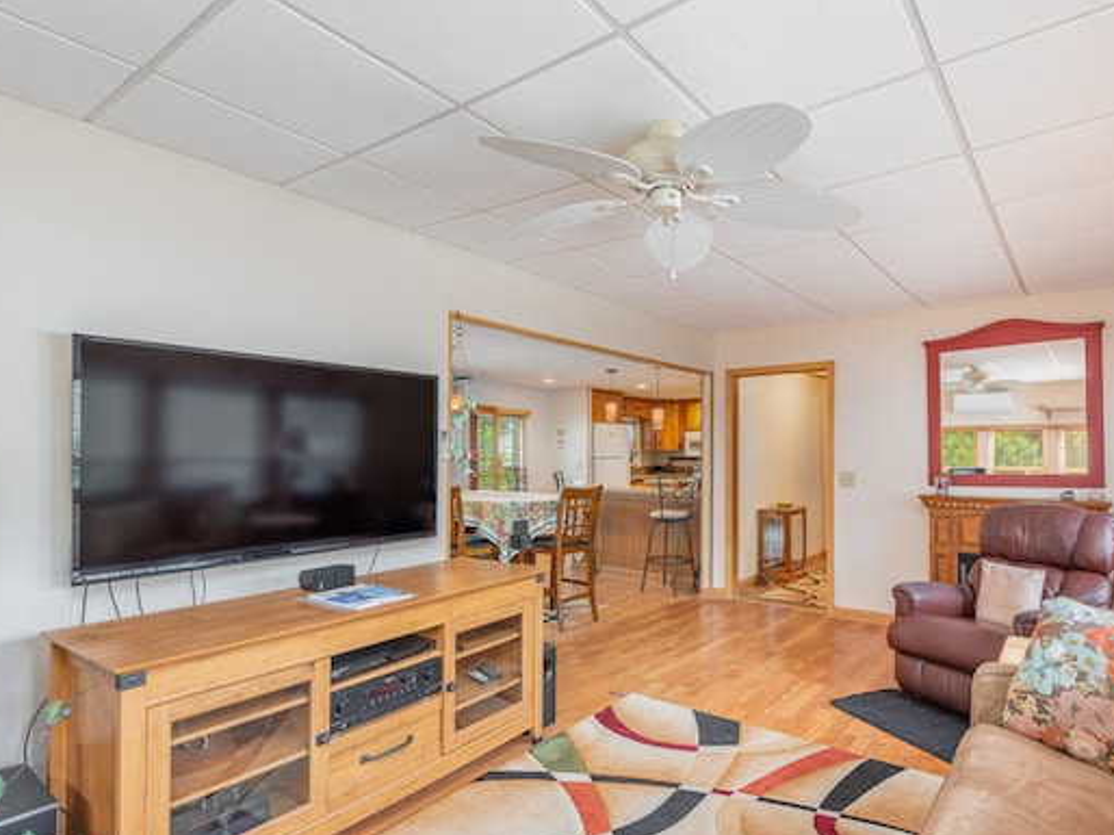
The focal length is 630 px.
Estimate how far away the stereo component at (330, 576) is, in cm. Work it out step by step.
Edge pixels: (298, 583), (356, 573)
True span ≈ 22.7 cm
Apparent span = sqrt((356 - 298)^2 + (583 - 573)^2) = 59 px
Distance = focal length * true span / apparent span = 630 * 22.7 / 59 = 242.4 cm
